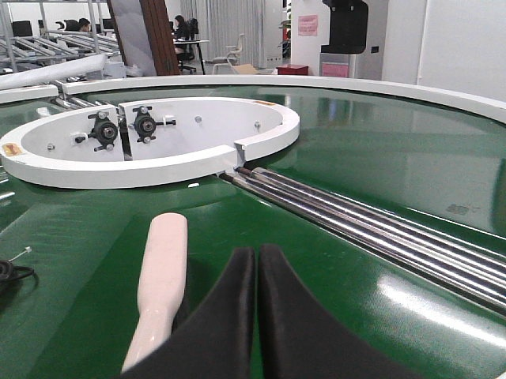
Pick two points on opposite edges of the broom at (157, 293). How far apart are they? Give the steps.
Physical span ≈ 3.8 cm
Edges: (137, 289), (182, 298)
Span in the image = √((182 − 137)² + (298 − 289)²) = 46 px
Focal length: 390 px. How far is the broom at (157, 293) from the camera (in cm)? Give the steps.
Distance = focal length × physical span ÷ span in the image = 390 × 3.8 ÷ 46 = 32.2 cm
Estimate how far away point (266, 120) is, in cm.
103.3
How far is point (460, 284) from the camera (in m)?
0.386
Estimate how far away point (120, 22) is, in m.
2.208
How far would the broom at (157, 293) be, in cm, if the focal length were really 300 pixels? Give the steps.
Distance = focal length × physical span ÷ span in the image = 300 × 3.8 ÷ 46 = 24.8 cm
